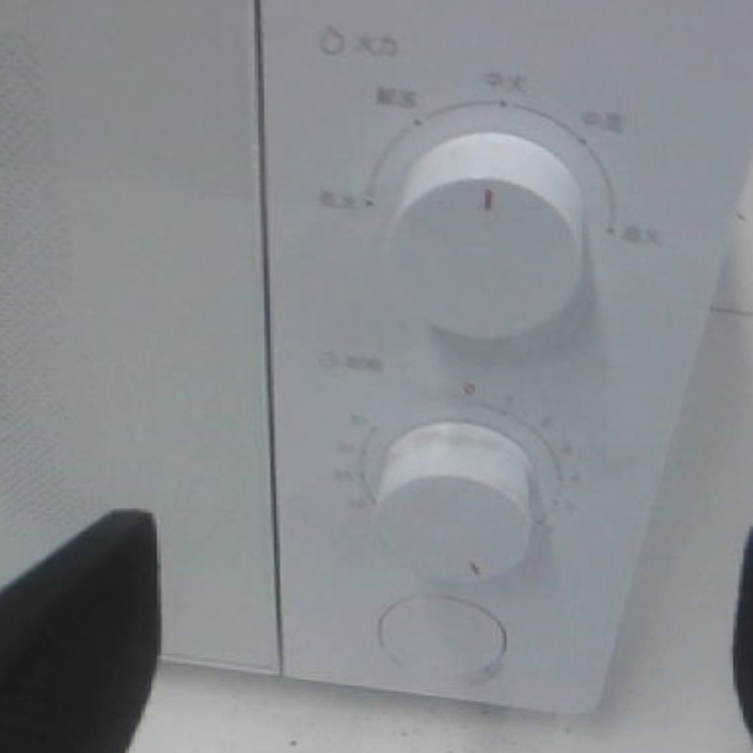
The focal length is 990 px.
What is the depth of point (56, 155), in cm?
19.7
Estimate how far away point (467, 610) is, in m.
0.26
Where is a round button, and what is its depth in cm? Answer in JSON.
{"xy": [487, 225], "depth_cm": 17.8}
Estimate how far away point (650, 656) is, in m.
0.33
